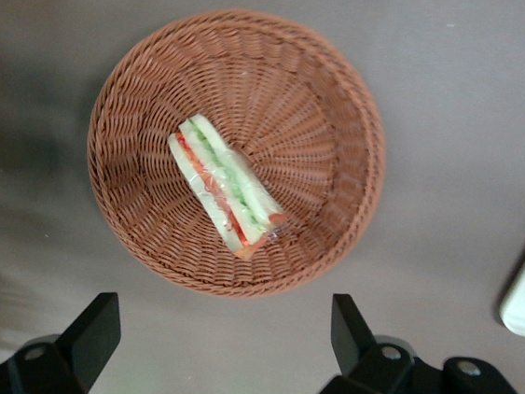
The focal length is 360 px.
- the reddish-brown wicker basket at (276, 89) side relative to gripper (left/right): right
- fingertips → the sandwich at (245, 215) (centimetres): 14.4
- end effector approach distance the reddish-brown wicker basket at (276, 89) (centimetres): 22.8
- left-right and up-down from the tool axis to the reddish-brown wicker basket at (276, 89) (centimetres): right 3.5, then up 11.1
